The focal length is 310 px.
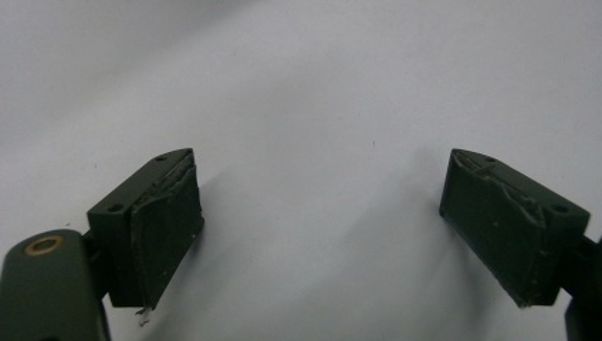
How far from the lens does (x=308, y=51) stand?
0.13 m

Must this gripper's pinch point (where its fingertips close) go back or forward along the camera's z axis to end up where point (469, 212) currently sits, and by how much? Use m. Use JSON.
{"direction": "back", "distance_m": 0.031}

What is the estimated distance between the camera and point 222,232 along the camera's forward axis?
99 millimetres

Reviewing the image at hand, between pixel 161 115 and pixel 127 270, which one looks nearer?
pixel 127 270

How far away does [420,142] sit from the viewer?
0.11m

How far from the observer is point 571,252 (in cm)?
6.0

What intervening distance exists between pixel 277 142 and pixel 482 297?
0.270 ft

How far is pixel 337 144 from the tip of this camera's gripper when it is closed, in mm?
12

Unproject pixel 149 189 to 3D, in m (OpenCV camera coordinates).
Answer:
(-0.033, 0.004, 0.068)

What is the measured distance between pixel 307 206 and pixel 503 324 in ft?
0.22

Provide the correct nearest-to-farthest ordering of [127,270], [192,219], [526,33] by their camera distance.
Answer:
[127,270] < [192,219] < [526,33]

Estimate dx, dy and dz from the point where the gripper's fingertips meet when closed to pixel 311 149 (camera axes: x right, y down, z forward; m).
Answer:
(-0.006, -0.010, 0.001)

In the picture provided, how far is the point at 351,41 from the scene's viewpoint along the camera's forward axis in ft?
0.45

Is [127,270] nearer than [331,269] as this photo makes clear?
Yes

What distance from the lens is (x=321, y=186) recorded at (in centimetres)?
10.6

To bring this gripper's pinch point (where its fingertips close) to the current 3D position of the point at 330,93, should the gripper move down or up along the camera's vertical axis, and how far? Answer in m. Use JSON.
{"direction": "up", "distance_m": 0.033}

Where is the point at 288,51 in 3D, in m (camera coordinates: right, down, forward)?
(-0.005, -0.052, 0.133)

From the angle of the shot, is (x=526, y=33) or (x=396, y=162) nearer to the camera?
(x=396, y=162)

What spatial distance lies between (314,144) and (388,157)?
0.03 m

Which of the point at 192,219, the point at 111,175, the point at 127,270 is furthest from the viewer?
the point at 111,175

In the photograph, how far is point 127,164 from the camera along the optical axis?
0.11 m

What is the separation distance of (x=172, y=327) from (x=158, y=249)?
34 mm

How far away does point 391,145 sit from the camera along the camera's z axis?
4.48 inches

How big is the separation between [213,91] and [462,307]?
0.377 ft

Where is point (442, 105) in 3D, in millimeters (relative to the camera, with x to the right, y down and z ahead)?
(56, -26, 122)

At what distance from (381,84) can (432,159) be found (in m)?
0.04

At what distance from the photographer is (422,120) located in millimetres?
119
